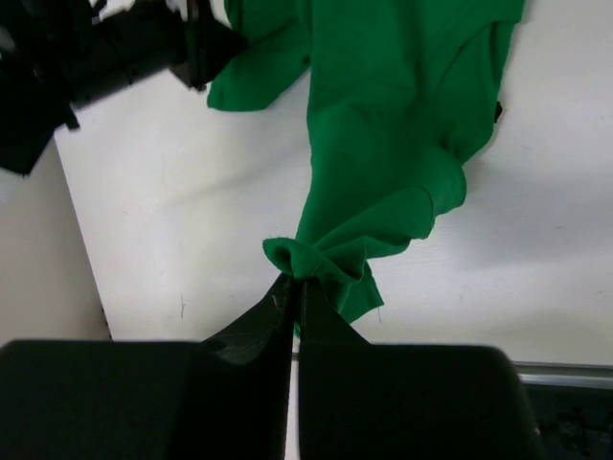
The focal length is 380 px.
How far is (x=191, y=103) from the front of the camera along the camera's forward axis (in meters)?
0.509

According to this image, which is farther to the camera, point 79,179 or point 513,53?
point 79,179

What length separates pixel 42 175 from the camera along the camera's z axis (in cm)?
75.6

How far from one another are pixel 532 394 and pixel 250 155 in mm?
390

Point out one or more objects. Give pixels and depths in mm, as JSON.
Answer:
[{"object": "green t-shirt", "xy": [383, 143], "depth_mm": 329}]

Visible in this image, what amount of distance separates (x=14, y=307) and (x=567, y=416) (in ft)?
2.832

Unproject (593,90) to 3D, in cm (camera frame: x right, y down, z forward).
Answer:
(20.8, -10.2, 27.8)

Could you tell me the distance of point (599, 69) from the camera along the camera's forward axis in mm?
274

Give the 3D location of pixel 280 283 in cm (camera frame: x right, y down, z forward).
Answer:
(-1.2, 1.9, 12.5)

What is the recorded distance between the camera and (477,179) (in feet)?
1.096

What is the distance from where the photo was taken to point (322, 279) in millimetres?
135

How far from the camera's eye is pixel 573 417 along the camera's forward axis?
32.0 cm

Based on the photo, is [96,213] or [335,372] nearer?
[335,372]

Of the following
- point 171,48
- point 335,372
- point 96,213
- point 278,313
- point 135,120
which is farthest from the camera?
point 96,213

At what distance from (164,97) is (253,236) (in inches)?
9.61

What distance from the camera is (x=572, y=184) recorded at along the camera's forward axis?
0.973 ft

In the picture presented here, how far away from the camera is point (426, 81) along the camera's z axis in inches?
13.00

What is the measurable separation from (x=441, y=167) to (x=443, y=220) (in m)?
0.066
